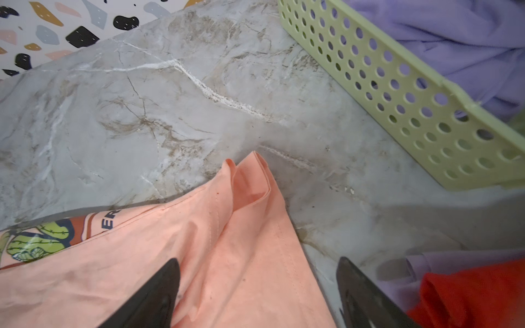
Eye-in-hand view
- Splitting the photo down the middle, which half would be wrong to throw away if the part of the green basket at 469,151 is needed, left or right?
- Right.
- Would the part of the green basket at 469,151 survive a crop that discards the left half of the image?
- Yes.
